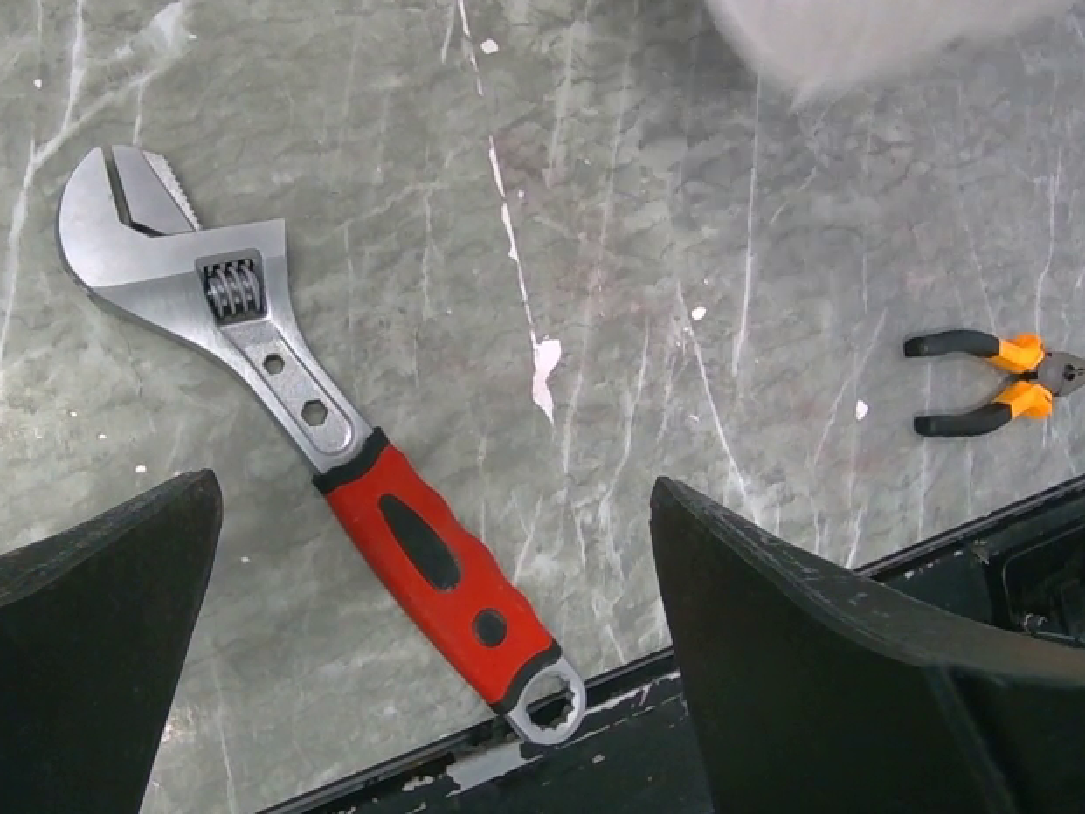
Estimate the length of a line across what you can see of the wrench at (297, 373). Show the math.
Real span ≈ 21.8 cm
Opposite edges: (86, 156), (542, 624)
Span in pixels = √((542 - 86)² + (624 - 156)²) = 653 px
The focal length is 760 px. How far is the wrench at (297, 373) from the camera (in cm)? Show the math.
Distance from the camera = focal length × real span / span in pixels = 760 × 21.8 / 653 = 25.4 cm
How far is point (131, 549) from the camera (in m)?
0.108
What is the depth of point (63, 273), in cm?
23.5
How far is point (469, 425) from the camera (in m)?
0.285
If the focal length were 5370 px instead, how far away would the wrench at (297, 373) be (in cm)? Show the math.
Distance from the camera = focal length × real span / span in pixels = 5370 × 21.8 / 653 = 179.3 cm
